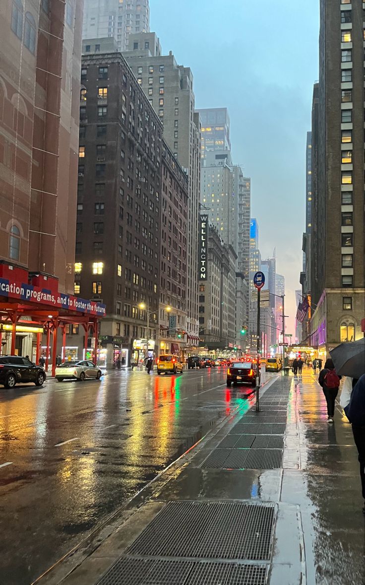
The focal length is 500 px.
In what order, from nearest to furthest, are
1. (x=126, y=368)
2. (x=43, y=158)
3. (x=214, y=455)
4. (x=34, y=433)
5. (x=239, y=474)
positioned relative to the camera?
(x=239, y=474)
(x=214, y=455)
(x=34, y=433)
(x=43, y=158)
(x=126, y=368)

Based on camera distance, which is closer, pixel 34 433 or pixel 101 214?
pixel 34 433

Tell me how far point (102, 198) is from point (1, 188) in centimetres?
3321

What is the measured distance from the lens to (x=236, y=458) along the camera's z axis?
9.26 m

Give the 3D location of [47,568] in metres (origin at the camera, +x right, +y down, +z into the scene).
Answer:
(-1.26, 2.57, 4.61)

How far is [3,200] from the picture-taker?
40.7 meters

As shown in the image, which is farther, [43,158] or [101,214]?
[101,214]

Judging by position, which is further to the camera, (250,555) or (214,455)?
(214,455)

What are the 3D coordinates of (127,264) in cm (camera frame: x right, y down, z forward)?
(-855, -430, 7675)

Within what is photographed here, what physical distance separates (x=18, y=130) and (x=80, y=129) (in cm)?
3494

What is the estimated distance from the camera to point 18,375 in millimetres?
28688

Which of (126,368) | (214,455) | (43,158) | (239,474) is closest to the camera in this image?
(239,474)

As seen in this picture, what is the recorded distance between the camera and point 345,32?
7550 centimetres

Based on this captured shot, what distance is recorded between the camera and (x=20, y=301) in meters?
34.4

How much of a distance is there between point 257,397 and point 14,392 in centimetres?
1388

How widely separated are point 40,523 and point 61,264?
48.9 m

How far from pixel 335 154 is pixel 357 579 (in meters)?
76.9

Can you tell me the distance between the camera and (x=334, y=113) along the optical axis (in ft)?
246

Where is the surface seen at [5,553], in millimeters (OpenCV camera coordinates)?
(-1769, 2610, 4965)

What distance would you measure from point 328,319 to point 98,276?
111 feet

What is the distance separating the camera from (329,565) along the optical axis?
4.47 metres

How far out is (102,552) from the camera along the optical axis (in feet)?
15.9

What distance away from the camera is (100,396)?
22797 mm
